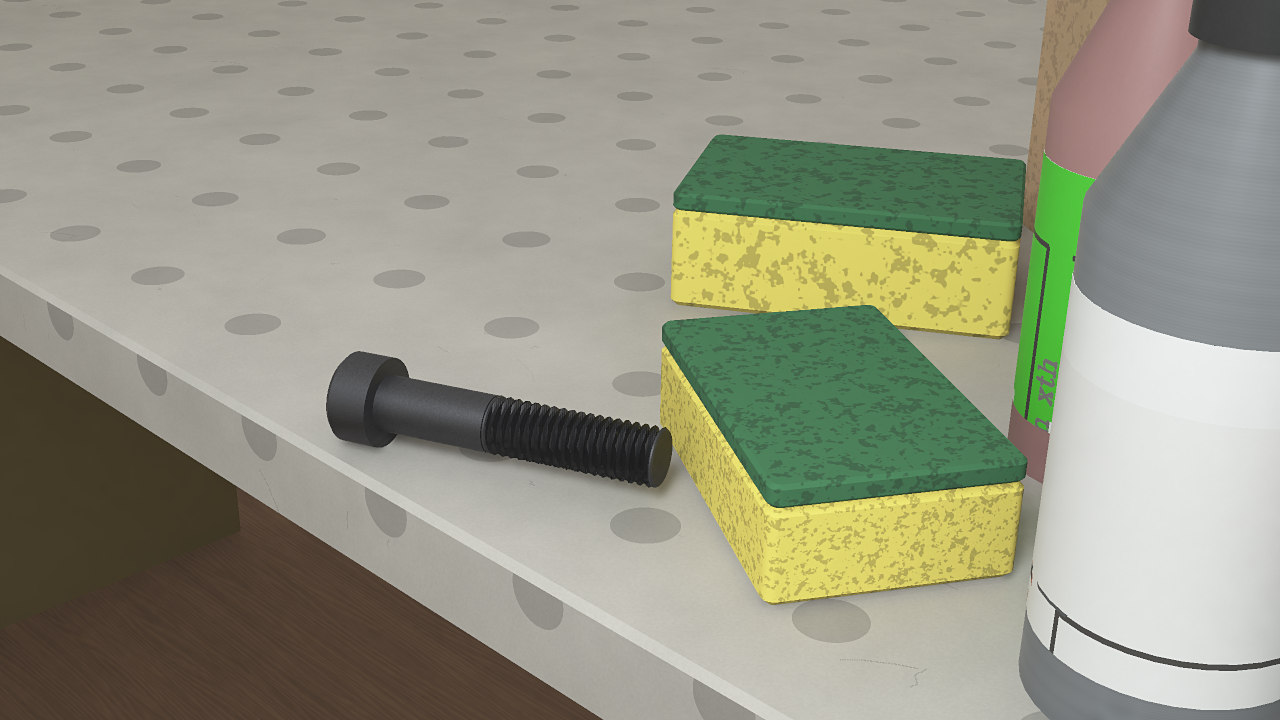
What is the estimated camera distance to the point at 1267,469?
0.920 feet

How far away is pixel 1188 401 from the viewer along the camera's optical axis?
10.97 inches

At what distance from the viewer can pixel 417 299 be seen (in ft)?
1.722

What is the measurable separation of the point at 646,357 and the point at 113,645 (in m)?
1.653

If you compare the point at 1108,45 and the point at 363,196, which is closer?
the point at 1108,45

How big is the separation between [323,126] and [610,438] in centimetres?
36.6

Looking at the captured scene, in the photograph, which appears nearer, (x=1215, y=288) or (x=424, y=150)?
(x=1215, y=288)

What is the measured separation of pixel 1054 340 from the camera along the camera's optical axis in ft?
1.313

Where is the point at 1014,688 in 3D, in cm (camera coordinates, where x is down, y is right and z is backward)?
(7.0, 7.9, -33.2)

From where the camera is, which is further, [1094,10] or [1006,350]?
[1094,10]

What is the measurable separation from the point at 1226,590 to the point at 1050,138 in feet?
0.463

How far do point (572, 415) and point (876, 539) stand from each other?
0.295 ft

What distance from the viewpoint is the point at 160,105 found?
29.13 inches

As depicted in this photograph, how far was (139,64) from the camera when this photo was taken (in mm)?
811

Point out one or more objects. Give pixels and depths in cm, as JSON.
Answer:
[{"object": "bolt", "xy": [488, 423], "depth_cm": 40.7}]

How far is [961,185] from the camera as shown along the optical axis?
519mm

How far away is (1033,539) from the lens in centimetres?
38.9

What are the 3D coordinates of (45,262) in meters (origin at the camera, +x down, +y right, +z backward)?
(-0.034, -0.209, -0.550)
